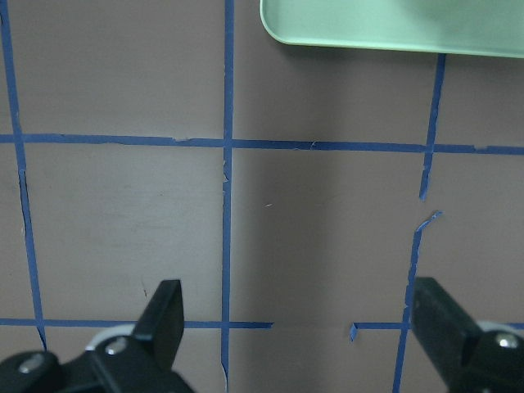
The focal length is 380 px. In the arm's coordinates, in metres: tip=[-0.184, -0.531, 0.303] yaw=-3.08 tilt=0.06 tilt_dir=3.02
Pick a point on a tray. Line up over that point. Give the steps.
Tray: pixel (486, 28)
Where the gripper would land: (270, 172)
Offset right in the picture ≈ 0.243 m
Offset up in the picture ≈ 0.159 m
Picture right, in the arm's axes = (cos(yaw), sin(yaw)) = (cos(-3.08), sin(-3.08)) = (-0.998, -0.062)
Picture up, in the arm's axes = (-sin(yaw), cos(yaw)) = (0.062, -0.998)
Move = offset right * picture right + offset up * picture up = 0.243 * (-0.998, -0.062) + 0.159 * (0.062, -0.998) = (-0.233, -0.174) m
Goal = tip + move = (-0.184, -0.531) + (-0.233, -0.174) = (-0.417, -0.705) m
Length of the move = sqrt((-0.233)^2 + (-0.174)^2) = 0.291 m
Lined up already (within 0.02 m)? 0.291 >= 0.02, so no
